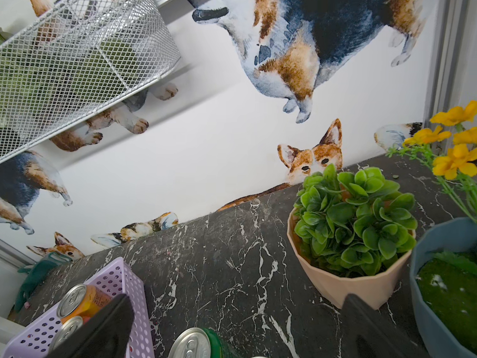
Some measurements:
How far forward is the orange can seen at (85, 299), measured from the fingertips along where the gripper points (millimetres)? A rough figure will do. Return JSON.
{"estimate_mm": 184}

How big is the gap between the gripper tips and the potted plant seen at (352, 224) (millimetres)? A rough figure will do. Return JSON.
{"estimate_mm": 185}

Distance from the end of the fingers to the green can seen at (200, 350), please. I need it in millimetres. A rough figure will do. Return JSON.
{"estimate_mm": 190}

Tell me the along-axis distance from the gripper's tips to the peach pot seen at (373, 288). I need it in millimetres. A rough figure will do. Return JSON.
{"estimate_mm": 92}

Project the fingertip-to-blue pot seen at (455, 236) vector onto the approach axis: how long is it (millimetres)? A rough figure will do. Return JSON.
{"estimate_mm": 112}

